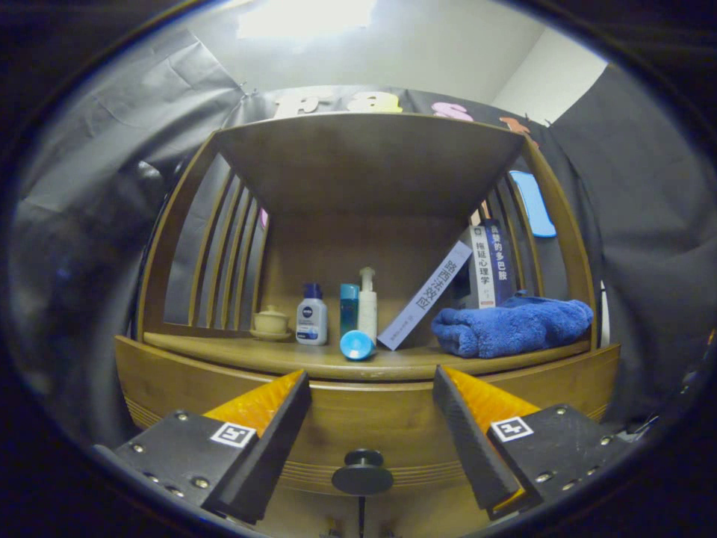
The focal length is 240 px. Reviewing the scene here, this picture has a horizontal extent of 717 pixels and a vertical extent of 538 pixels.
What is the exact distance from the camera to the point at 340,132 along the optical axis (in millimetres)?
339

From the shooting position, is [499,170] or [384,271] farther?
[384,271]

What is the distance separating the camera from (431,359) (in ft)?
0.73

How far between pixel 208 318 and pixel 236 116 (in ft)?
3.19

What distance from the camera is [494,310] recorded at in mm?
219

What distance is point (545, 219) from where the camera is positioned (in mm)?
661

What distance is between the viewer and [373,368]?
17.9 cm

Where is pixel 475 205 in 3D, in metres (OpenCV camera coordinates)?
(0.289, -0.185, 0.545)

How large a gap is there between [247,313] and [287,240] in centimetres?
24.0

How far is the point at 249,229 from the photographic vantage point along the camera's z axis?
20.05 inches

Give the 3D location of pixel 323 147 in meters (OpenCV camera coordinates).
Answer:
(-0.065, -0.244, 0.377)

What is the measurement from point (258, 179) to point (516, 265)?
0.54 metres

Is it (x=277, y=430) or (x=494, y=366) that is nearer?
(x=277, y=430)

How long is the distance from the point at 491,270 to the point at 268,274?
0.51 m

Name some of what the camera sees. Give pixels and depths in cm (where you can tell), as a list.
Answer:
- blue round lid (357,345): 22.0 cm
- blue cap (313,290): 49.0 cm
- dark round knob (362,473)
- small ceramic jar (271,320): 45.0 cm
- folded blue towel (510,326): 19.1 cm
- countertop (307,356)

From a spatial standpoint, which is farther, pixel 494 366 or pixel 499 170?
pixel 499 170

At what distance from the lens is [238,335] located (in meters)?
0.43

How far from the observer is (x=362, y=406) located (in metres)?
0.14
